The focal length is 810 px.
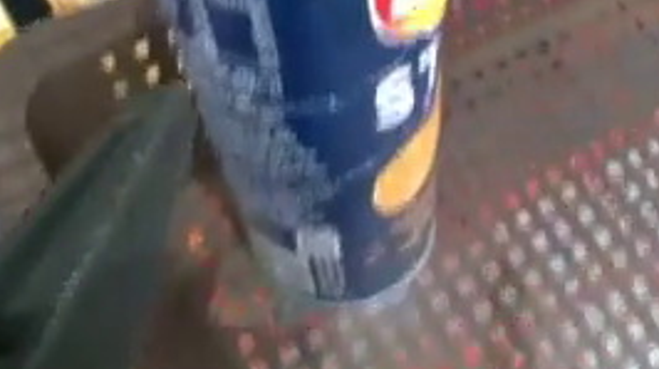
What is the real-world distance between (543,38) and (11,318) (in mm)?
291

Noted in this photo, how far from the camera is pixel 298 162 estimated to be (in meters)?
0.20

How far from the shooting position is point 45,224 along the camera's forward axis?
0.09 meters

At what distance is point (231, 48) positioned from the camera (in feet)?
0.52

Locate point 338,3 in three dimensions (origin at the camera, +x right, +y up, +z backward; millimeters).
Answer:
(2, 33, -145)

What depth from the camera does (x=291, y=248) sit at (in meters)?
0.24

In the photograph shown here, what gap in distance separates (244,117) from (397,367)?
0.13 m

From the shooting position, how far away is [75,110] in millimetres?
245

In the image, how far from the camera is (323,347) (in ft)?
0.94

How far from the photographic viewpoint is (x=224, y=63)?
0.17 metres

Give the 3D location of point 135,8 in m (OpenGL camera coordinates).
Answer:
(-0.055, 0.050, -0.237)

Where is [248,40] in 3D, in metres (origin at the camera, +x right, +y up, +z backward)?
(-0.015, 0.027, -0.155)

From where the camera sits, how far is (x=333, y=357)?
0.28 metres

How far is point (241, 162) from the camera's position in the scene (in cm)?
20.8
